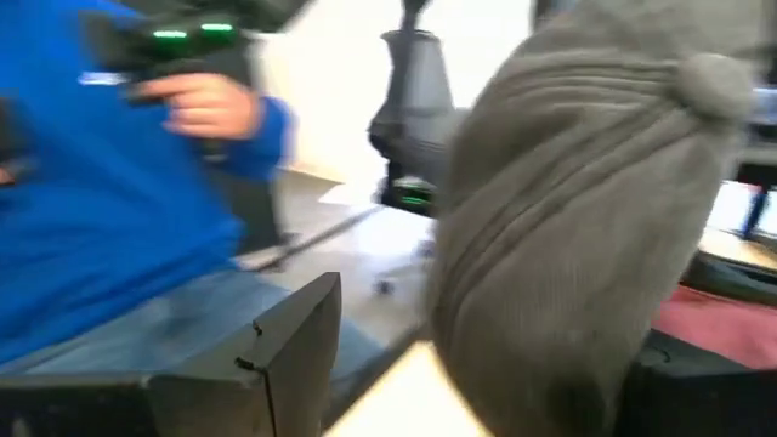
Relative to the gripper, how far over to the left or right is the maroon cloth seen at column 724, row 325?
23.9 centimeters to the right.
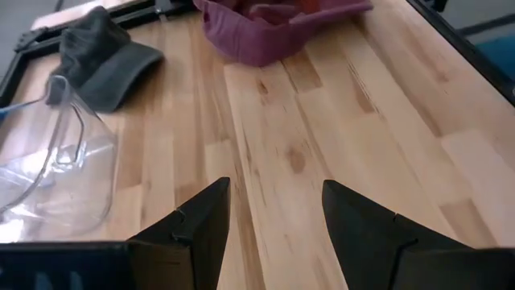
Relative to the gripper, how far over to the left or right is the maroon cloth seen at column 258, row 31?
1.2 centimeters to the left.
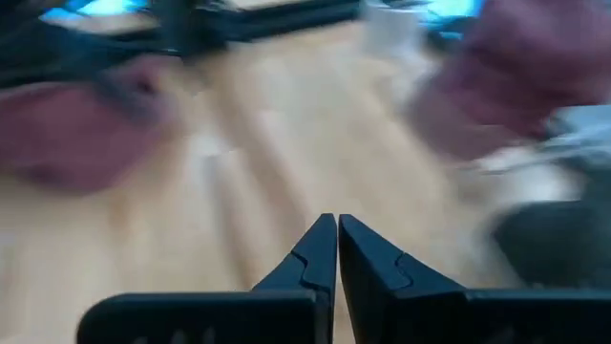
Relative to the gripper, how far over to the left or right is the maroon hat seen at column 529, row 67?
19.6 centimeters to the right.
